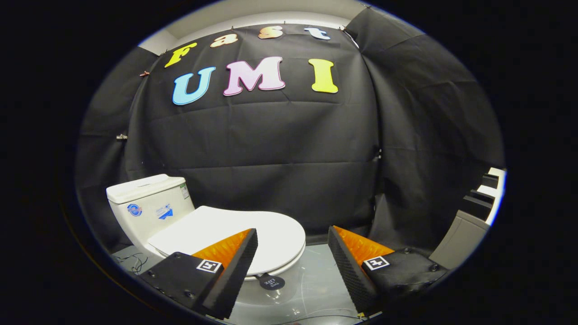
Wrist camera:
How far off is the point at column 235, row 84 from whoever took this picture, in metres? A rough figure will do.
roughly 0.68 metres
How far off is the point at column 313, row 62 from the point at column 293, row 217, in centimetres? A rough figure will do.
roughly 111 centimetres
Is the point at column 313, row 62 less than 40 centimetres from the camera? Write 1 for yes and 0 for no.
0
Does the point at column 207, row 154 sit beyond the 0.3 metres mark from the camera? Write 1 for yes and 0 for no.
1
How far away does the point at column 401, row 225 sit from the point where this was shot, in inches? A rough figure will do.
roughly 24 inches
